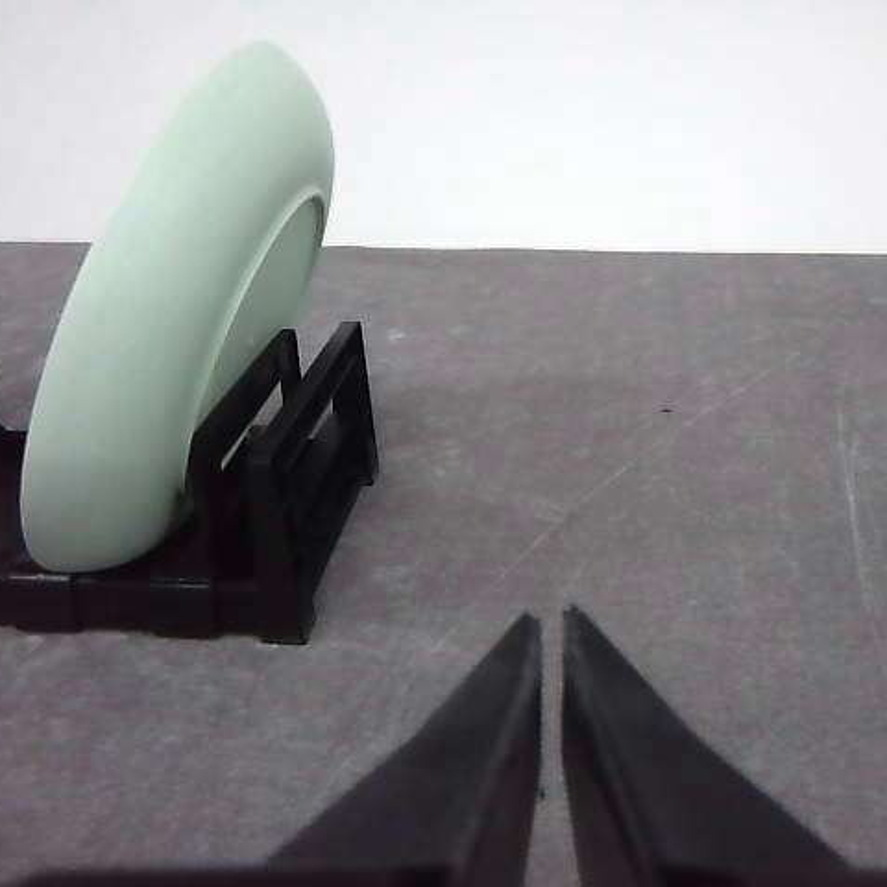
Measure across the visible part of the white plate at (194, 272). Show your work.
Physical span ≈ 17.1 cm
Edge pixels: (32, 555), (310, 86)
Span in the image = √((310 − 32)² + (555 − 86)²) = 545 px
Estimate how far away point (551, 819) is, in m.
0.24
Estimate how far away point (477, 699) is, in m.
0.10
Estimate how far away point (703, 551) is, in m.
0.35
